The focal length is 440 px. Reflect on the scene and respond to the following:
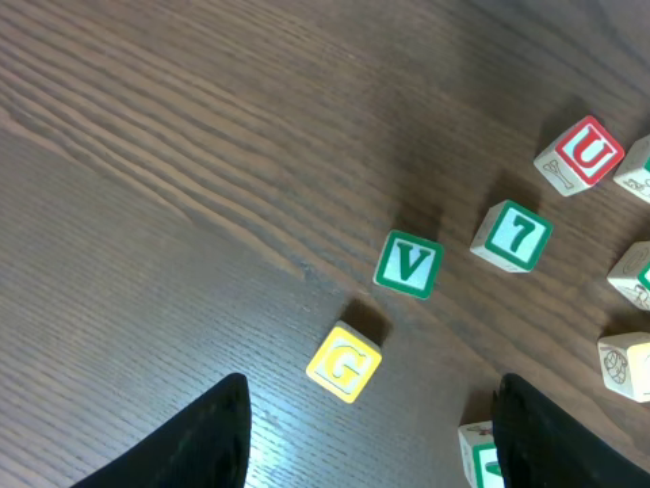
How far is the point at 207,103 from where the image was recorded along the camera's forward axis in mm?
275

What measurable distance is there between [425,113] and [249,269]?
0.466 ft

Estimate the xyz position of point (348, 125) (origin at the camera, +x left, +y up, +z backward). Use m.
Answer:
(-0.015, 0.072, -0.268)

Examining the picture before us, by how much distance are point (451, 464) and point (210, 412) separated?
0.220 metres

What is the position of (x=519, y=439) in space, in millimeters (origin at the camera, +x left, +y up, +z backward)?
(-36, -36, -77)

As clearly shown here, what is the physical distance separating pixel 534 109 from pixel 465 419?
193 millimetres

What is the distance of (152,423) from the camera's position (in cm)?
26.3

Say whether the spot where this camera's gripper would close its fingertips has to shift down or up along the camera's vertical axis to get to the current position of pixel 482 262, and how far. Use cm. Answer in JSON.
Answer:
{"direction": "up", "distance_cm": 2.3}

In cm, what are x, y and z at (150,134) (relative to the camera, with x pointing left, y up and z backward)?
(10.4, 6.6, -27.6)

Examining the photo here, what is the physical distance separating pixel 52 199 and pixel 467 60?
266 mm

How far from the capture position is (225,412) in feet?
0.268

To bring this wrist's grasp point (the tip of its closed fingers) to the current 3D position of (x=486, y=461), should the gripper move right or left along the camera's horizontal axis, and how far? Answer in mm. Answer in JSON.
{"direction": "right", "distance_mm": 75}

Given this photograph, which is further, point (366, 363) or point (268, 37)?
point (268, 37)

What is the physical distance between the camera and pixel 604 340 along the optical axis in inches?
9.53

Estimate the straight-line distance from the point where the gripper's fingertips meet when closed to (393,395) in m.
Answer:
0.171

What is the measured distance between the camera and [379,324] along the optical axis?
10.14 inches

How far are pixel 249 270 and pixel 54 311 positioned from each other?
11.6 centimetres

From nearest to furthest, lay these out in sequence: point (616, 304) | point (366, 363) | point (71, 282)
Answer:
point (366, 363) < point (616, 304) < point (71, 282)

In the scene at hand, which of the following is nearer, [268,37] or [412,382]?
[412,382]

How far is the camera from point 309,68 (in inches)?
10.72

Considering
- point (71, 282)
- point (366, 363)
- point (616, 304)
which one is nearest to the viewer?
point (366, 363)

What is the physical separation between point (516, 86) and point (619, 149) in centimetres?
7.3

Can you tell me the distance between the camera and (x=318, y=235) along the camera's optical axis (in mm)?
264

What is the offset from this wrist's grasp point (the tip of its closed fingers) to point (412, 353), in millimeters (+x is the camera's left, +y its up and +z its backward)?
(-43, -30, -160)

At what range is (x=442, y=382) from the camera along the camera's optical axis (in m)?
0.252

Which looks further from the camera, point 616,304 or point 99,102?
point 99,102

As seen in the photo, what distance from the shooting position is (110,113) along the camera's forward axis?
0.279 m
